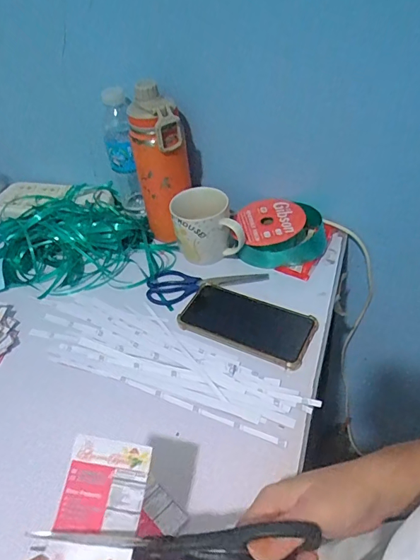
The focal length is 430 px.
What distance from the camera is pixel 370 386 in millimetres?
931

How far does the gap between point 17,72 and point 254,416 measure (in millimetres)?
626

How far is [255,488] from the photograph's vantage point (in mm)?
423

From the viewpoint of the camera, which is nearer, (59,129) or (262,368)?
(262,368)

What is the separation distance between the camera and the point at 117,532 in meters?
0.30

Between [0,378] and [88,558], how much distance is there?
0.33 metres

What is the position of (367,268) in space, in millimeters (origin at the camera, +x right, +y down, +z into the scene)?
(260, -19, 719)

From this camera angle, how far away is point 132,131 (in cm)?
60.2

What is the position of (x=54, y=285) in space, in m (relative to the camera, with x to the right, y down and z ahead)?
(-0.238, 0.008, 0.663)

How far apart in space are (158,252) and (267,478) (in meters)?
0.38

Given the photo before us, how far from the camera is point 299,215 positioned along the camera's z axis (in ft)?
2.12

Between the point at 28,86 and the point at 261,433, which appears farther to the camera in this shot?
the point at 28,86

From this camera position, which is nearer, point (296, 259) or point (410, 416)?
point (296, 259)

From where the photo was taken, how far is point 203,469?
0.44m

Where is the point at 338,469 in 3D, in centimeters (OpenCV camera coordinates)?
(9.8, 14.5, 33.1)

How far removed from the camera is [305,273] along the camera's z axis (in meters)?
0.62

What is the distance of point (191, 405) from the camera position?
490mm

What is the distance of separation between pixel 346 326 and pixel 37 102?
2.225 feet

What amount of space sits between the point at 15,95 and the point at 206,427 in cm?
61.5

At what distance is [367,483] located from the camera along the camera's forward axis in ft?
1.05

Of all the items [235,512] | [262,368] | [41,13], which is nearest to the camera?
[235,512]

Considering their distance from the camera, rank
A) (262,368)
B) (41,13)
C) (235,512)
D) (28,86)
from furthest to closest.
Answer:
(28,86) > (41,13) > (262,368) > (235,512)

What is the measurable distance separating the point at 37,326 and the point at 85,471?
0.33m
